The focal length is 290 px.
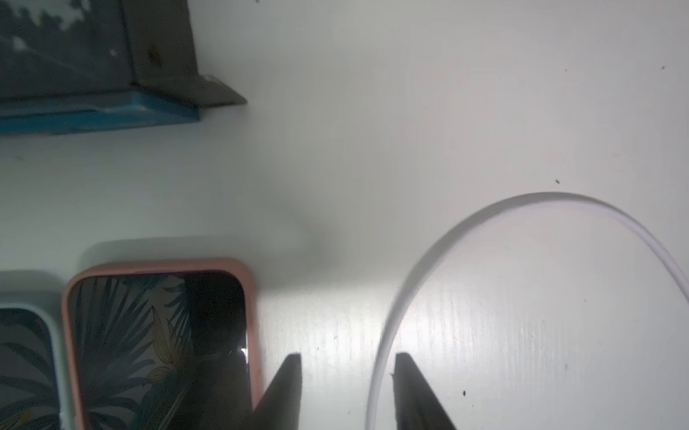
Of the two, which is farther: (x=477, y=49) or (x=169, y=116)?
(x=477, y=49)

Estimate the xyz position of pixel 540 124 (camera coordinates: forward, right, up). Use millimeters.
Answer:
(132, 91, 40)

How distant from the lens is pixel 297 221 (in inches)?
5.12

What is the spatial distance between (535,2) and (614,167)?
0.082 m

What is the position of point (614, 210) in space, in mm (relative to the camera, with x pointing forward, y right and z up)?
(140, 132, 3)

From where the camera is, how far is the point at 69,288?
0.119m

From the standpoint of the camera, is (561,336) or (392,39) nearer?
(392,39)

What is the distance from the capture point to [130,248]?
0.128 metres

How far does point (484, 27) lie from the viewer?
0.403 ft

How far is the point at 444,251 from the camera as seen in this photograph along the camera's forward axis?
13.7cm

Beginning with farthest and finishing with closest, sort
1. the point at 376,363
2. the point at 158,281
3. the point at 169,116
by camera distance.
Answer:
the point at 376,363
the point at 158,281
the point at 169,116

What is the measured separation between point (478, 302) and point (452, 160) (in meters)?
0.066

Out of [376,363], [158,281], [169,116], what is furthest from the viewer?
[376,363]

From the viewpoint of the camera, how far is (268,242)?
0.131 m

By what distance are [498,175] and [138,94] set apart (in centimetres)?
14.1

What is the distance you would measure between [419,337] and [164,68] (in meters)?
0.147

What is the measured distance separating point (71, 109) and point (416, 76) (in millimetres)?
121

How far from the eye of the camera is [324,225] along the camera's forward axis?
13.1 centimetres

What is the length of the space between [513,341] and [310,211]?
117 millimetres

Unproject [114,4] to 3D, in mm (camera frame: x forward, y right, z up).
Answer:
(74, -61, 53)

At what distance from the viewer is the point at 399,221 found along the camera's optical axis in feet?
0.437

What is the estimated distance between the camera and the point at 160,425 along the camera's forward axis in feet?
0.431

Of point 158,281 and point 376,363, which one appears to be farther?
point 376,363
